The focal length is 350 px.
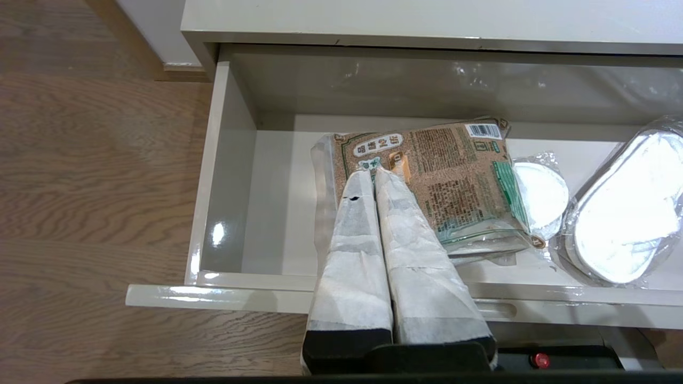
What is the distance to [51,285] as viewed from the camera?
3.017 ft

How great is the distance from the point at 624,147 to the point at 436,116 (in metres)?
0.298

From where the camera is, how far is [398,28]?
37.9cm

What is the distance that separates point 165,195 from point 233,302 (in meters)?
0.729

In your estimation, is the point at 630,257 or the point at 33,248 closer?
the point at 630,257

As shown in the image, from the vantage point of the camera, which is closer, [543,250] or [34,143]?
[543,250]

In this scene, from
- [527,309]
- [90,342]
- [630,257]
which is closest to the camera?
[527,309]

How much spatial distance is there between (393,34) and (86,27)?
4.060 ft

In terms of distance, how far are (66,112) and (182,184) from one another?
453 mm

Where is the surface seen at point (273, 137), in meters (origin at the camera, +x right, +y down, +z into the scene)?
(-0.113, -0.098, 0.577)

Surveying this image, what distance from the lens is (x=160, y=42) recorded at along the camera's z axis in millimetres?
933

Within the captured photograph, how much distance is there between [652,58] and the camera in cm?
40.8

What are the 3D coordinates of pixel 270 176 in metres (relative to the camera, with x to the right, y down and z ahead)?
(-0.114, -0.032, 0.557)

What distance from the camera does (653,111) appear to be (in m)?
0.523

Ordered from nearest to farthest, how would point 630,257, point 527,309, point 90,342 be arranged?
point 527,309, point 630,257, point 90,342

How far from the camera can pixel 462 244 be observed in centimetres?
44.9

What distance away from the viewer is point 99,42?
1.122 meters

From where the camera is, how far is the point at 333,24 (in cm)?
38.1

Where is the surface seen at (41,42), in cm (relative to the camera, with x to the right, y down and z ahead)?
(-97.7, -50.2, 112.9)

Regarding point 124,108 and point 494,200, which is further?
point 124,108

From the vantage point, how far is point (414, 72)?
17.56 inches

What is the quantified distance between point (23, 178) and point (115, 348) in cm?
56.7

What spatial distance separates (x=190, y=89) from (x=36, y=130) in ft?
1.547
